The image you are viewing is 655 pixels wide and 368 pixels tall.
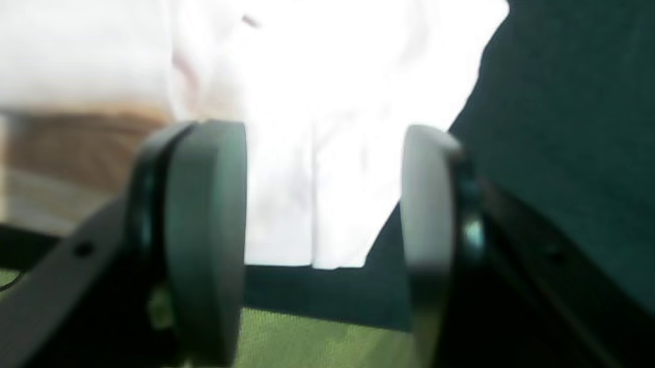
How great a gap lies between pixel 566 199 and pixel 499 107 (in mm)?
53

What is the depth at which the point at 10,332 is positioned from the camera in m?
0.07

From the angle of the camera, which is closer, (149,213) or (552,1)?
(149,213)

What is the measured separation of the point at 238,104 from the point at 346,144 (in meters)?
0.04

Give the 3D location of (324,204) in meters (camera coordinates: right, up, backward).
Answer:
(-0.001, -0.007, -0.189)

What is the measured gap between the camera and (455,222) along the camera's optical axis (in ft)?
0.28

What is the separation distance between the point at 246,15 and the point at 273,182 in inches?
2.02

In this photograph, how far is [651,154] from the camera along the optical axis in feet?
0.77

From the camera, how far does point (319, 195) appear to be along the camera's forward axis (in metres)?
0.19

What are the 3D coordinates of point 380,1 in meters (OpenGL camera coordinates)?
(0.016, 0.055, -0.177)

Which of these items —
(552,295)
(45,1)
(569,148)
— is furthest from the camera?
(569,148)

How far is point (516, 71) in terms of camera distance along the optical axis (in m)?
0.20

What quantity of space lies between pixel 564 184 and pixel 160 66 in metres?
0.16

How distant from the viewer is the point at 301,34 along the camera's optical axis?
6.81 inches

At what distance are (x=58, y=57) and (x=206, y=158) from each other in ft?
0.30

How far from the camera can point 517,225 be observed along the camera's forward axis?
0.280ft

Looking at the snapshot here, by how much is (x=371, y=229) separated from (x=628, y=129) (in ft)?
0.37

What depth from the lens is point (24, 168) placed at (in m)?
0.16

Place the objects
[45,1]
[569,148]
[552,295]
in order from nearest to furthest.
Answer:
[552,295] < [45,1] < [569,148]

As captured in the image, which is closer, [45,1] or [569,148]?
[45,1]

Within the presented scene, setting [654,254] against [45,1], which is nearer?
[45,1]

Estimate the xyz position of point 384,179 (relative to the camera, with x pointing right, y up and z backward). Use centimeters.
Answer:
(1.9, 0.1, -19.2)

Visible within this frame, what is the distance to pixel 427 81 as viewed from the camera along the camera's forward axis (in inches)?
7.34
